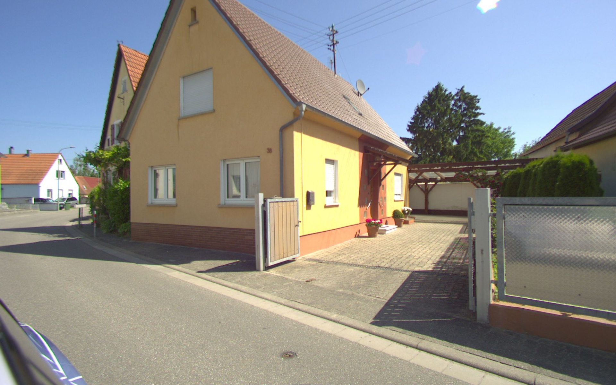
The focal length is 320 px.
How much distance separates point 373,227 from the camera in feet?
35.1

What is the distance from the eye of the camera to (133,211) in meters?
11.2

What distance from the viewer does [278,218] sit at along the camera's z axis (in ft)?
22.2

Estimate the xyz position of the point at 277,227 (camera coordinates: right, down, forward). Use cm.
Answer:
(-54, 73, 673)

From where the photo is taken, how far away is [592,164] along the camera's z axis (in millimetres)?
6481

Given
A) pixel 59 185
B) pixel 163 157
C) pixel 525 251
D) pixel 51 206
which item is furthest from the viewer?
pixel 59 185

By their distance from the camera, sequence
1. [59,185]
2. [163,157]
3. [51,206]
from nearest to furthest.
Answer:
[163,157], [51,206], [59,185]

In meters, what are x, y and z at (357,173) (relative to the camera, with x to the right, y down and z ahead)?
(1.87, -0.61, 10.96)

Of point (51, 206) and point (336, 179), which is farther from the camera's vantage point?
point (51, 206)

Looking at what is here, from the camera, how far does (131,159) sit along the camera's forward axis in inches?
493

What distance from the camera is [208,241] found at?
9165 mm

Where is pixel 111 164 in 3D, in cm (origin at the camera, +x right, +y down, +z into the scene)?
(-939, -130, 1569)

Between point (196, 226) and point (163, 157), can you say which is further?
point (163, 157)

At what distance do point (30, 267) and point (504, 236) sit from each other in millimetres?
9417

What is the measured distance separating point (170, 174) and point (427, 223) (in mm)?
12609

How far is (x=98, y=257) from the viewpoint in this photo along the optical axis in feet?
29.2

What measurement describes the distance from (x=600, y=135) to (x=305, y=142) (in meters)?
8.31

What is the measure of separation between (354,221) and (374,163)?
2.41 metres

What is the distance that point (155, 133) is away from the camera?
10.5 m

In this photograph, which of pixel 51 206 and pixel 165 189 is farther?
pixel 51 206

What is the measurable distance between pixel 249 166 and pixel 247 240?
2001 millimetres

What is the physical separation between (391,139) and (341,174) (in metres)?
6.60

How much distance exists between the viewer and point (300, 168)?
779 centimetres
